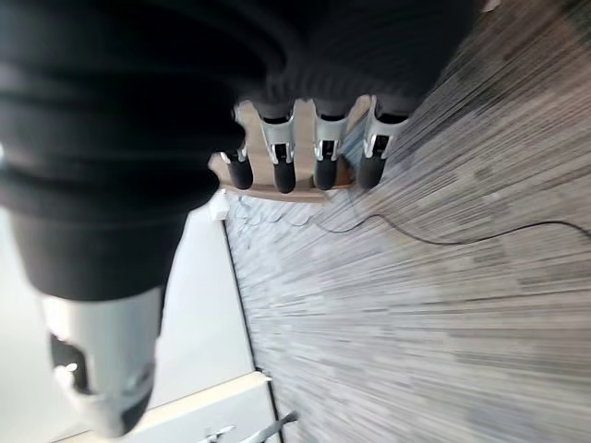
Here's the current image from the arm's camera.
[request] For the log: distance between pixel 111,53 and pixel 441,342?
(A) 30.2 cm
(B) 98.3 cm
(C) 177.2 cm
(D) 54.5 cm
[reply] B
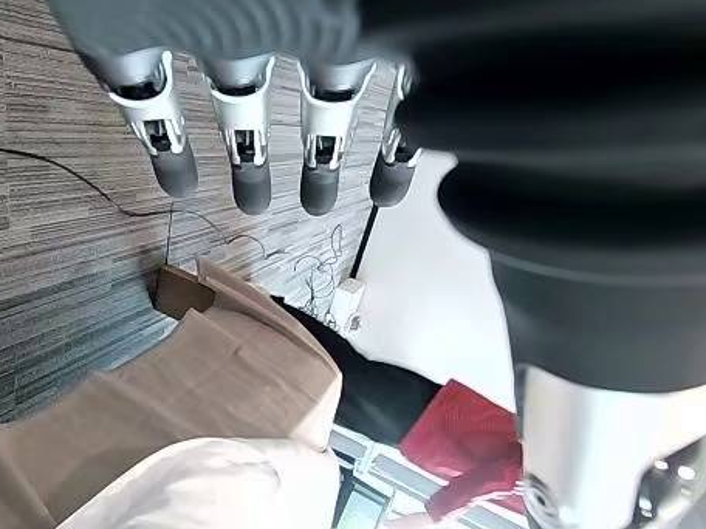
[request] For the log: distance between pixel 133,322 and pixel 135,85?
(A) 123.0 cm
(B) 489.8 cm
(C) 977.4 cm
(D) 245.5 cm
[reply] A
